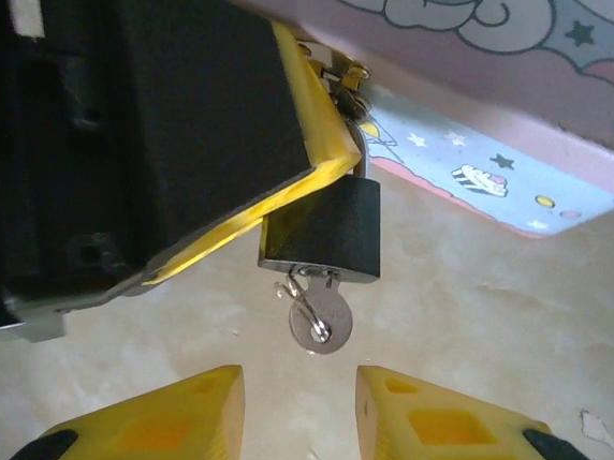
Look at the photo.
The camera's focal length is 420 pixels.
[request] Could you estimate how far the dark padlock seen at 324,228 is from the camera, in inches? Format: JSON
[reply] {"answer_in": 4.1}
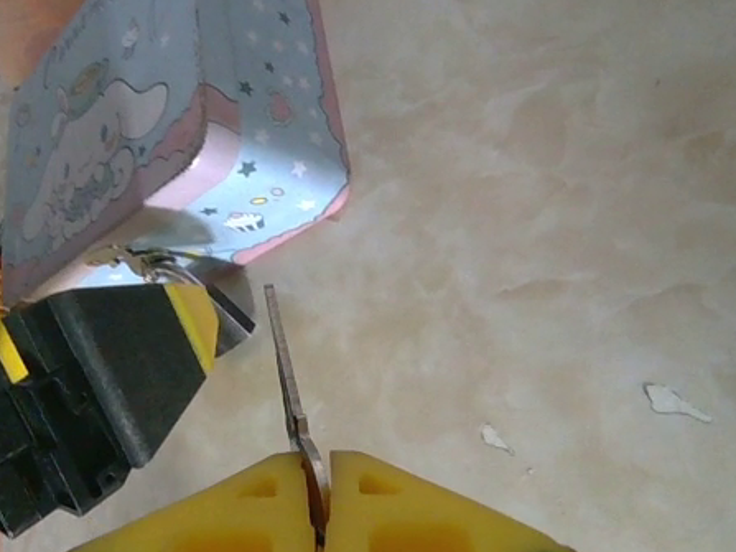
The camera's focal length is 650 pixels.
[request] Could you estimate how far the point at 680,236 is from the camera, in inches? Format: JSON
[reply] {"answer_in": 7.0}
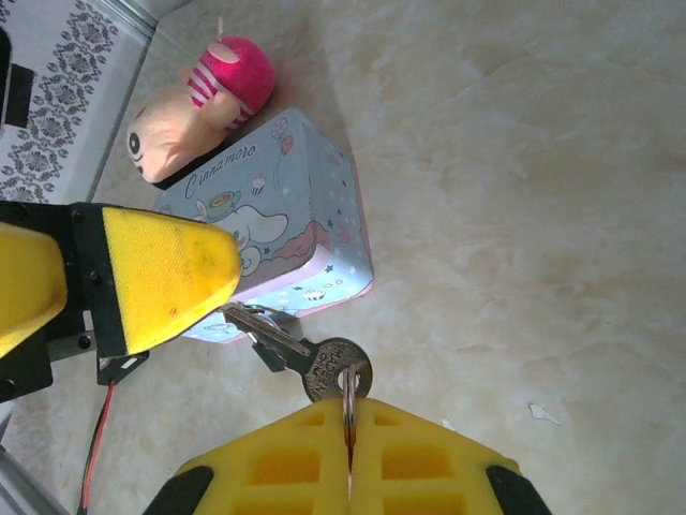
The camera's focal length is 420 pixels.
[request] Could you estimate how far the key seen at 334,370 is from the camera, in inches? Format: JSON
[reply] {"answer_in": 3.7}
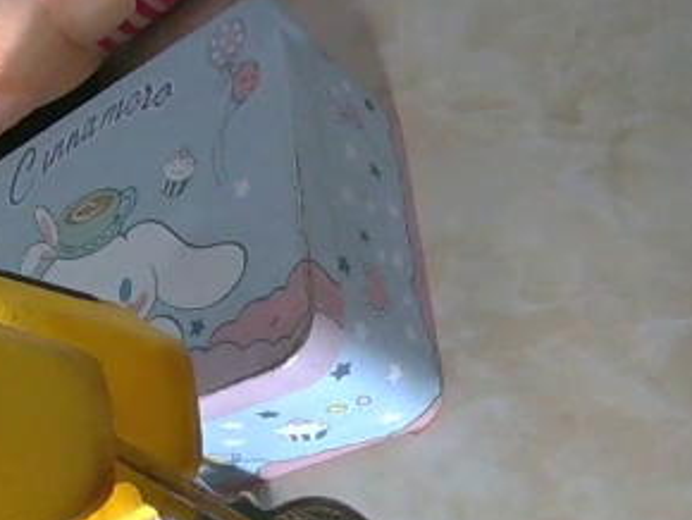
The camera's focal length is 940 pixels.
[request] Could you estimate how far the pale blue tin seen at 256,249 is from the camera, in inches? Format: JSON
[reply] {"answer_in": 10.1}
